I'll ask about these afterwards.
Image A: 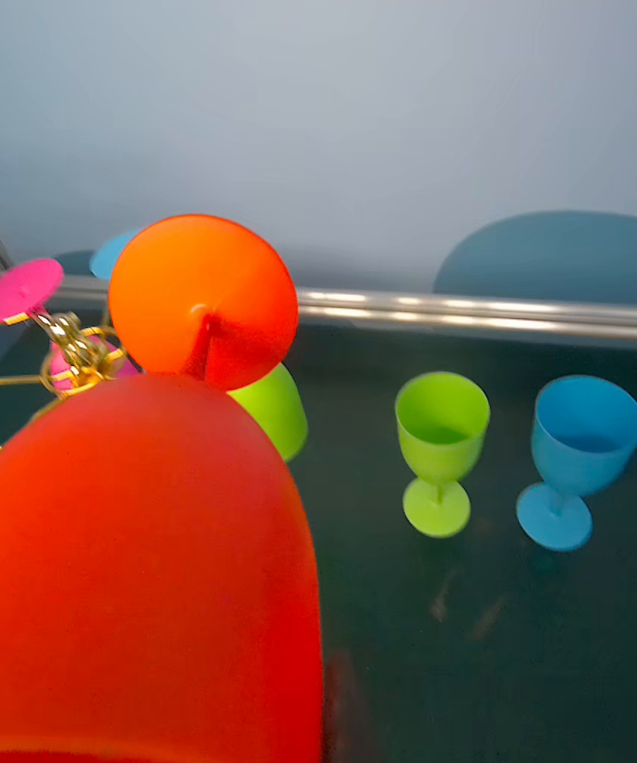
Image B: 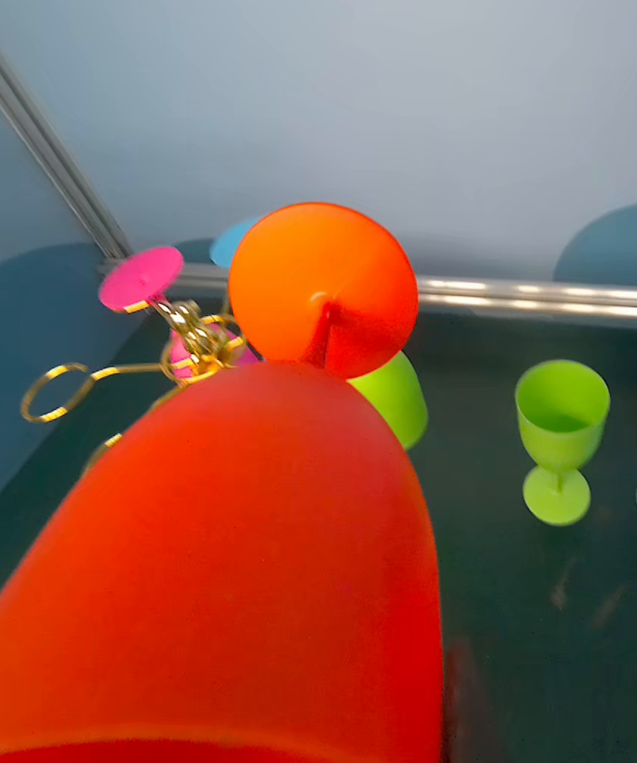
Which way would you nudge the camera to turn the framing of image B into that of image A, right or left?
right
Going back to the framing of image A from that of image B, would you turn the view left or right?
right
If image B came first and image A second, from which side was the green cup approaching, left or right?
right
